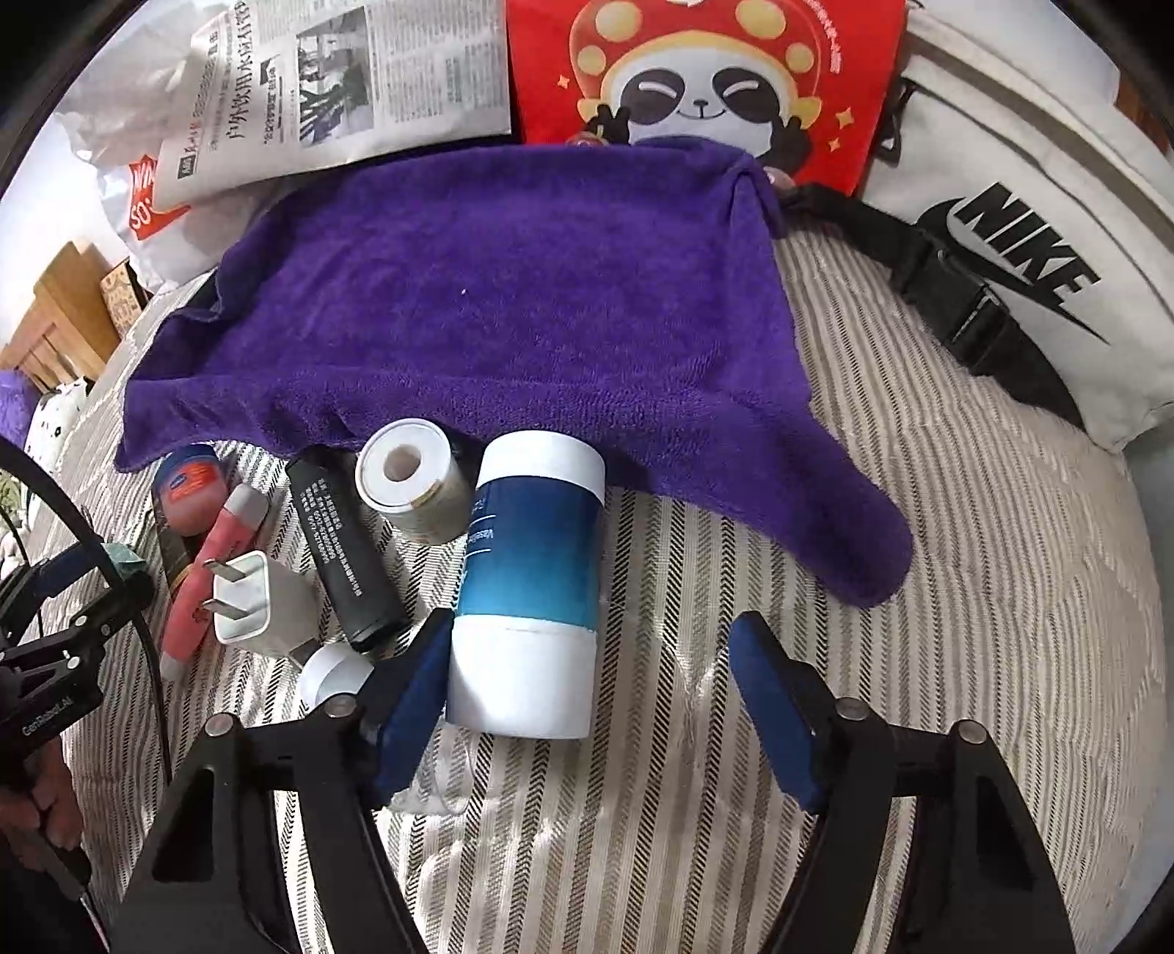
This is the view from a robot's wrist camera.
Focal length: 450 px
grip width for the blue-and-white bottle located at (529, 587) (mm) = 34
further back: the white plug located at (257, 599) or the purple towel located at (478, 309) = purple towel
